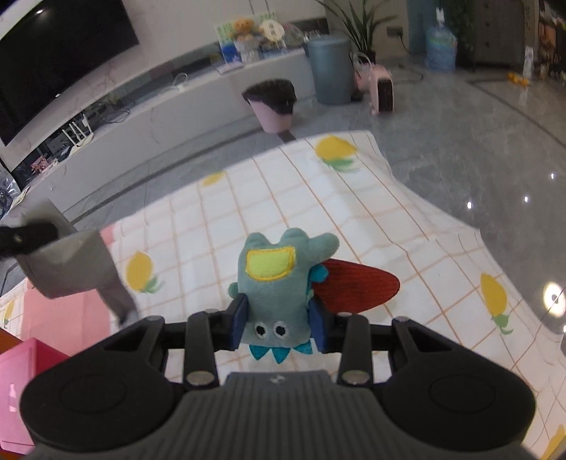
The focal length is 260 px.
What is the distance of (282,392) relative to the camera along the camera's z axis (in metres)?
0.050

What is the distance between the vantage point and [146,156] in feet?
4.504

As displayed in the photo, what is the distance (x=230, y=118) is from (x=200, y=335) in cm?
151.9

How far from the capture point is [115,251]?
0.346m

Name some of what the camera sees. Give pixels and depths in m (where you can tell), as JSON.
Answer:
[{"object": "pink box", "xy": [19, 388]}, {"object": "grey bin", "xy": [331, 71], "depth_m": 1.164}, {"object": "grey cloth", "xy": [71, 265]}, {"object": "pink bin", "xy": [274, 106], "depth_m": 1.083}]

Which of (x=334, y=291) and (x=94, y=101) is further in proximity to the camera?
(x=94, y=101)

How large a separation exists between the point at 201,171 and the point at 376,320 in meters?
1.118

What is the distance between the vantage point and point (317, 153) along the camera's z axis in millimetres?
384

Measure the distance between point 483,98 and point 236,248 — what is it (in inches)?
73.94

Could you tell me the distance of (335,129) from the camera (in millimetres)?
1148

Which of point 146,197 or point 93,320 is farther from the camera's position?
point 146,197

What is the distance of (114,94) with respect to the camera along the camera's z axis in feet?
4.045

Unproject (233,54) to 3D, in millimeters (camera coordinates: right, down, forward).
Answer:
(-276, -1093, 1295)

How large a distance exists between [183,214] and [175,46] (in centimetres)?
143.9

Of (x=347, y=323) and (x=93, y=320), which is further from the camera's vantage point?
(x=93, y=320)

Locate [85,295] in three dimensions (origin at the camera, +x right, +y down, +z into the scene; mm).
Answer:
(-286, 86, 307)

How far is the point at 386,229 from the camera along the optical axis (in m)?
0.268

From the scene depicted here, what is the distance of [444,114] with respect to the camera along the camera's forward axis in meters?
1.089
